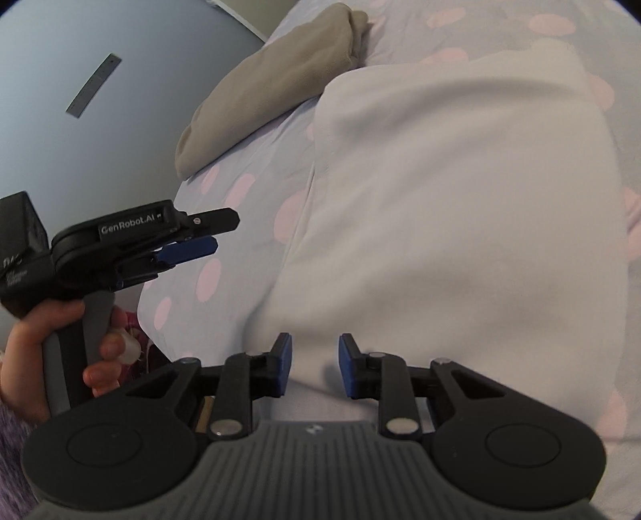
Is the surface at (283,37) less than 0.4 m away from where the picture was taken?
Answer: no
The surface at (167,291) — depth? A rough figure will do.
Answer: 0.56 m
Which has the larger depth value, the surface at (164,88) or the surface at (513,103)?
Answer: the surface at (164,88)
